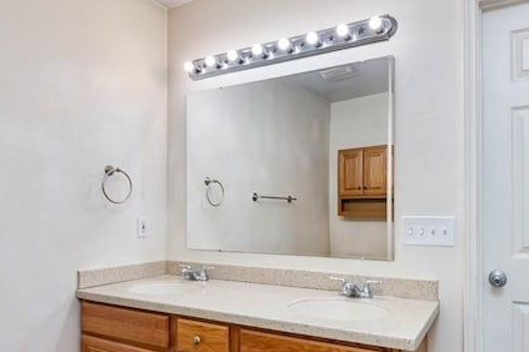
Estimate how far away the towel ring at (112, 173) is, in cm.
193.7
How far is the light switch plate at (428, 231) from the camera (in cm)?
157.0
